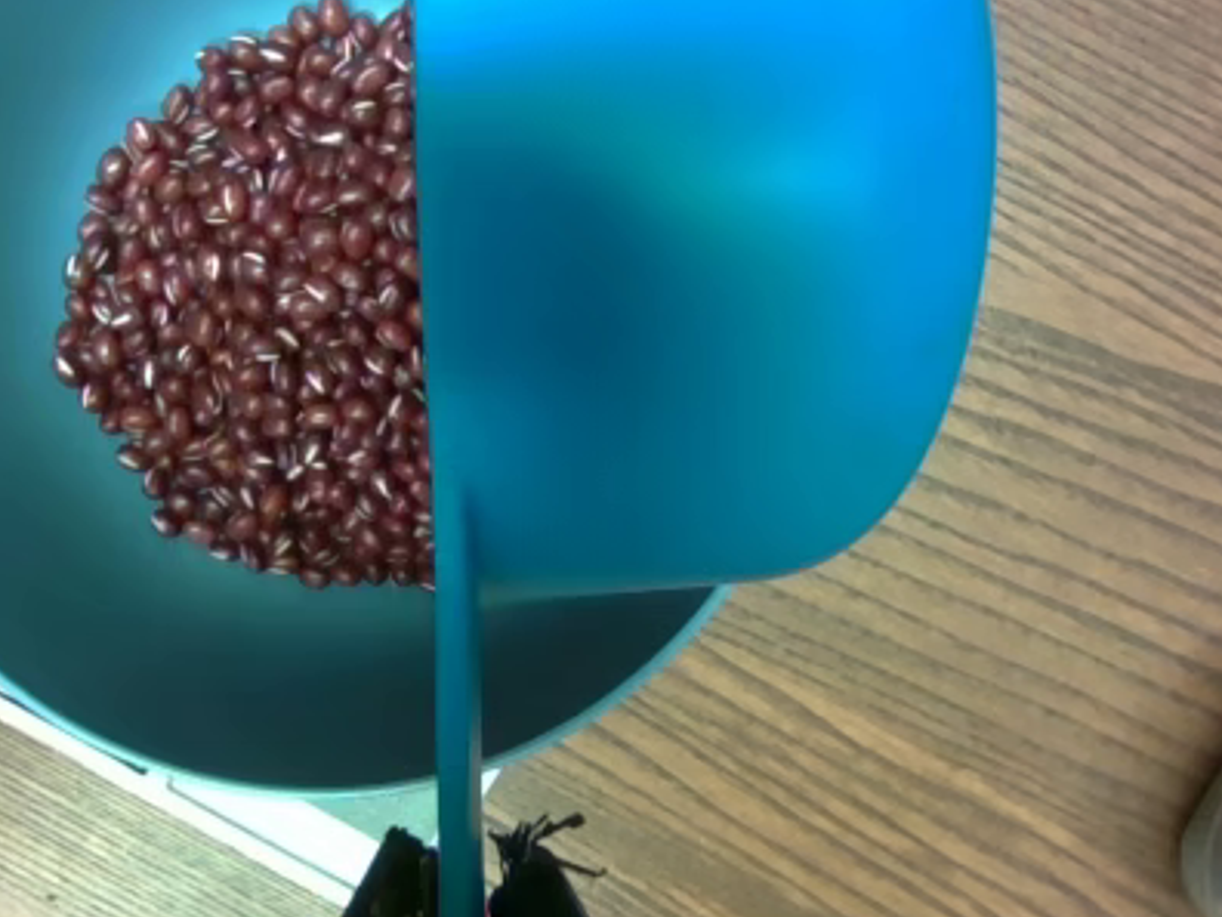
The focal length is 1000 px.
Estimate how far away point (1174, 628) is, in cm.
25.9
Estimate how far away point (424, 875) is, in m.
0.078
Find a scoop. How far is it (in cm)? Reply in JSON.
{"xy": [705, 254], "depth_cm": 9.4}
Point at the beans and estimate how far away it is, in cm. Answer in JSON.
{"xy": [257, 285], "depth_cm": 19.9}
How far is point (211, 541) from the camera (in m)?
0.209
